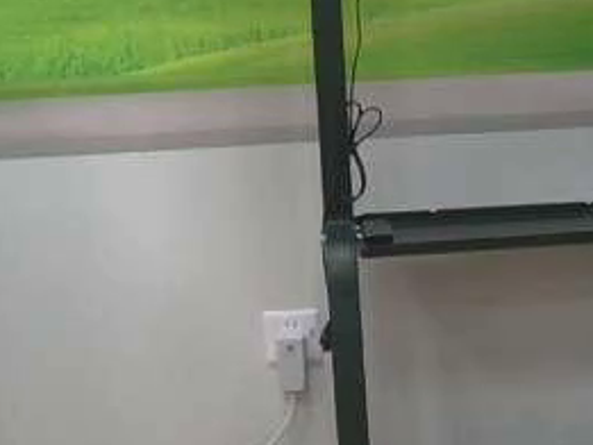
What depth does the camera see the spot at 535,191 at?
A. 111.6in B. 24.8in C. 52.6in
C. 52.6in
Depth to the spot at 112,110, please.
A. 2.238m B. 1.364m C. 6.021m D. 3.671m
B. 1.364m
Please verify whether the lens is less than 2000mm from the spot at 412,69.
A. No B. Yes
B. Yes
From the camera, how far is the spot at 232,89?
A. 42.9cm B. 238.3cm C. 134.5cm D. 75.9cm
C. 134.5cm
